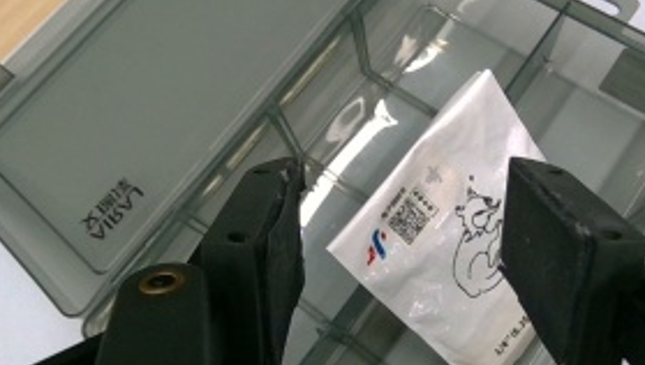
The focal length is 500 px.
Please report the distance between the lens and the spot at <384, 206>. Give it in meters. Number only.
0.15
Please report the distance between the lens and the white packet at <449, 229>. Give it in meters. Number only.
0.16
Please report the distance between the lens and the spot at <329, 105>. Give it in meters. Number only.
0.22
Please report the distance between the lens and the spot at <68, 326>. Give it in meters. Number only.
0.21
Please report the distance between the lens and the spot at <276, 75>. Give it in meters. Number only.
0.22
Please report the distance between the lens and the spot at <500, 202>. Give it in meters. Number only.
0.17
